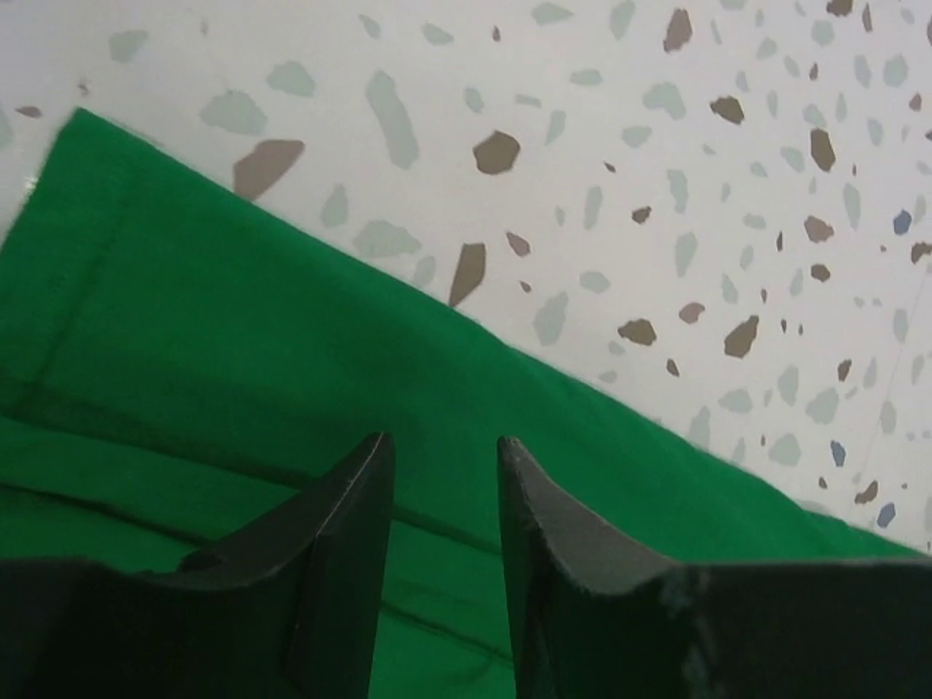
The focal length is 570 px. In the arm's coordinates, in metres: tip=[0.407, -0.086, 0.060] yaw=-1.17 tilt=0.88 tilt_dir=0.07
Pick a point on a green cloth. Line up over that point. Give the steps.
Green cloth: pixel (198, 356)
Going straight down, the gripper lands at: (400, 424)
Gap right in the picture ≈ -0.061 m
Gap up in the picture ≈ 0.023 m
Picture right, in the arm's axes = (cos(yaw), sin(yaw)) = (cos(-1.17), sin(-1.17)) = (0.390, -0.921)
Picture up, in the arm's axes = (-sin(yaw), cos(yaw)) = (0.921, 0.390)
Move = gap right × picture right + gap up × picture up = -0.061 × (0.390, -0.921) + 0.023 × (0.921, 0.390) = (-0.003, 0.065) m
New position = tip + move = (0.407, -0.086) + (-0.003, 0.065) = (0.404, -0.021) m
Distance to move = √((-0.003)² + 0.065²) = 0.065 m
Lined up to begin with (within 0.02 m)? 0.065 ≥ 0.02, so no
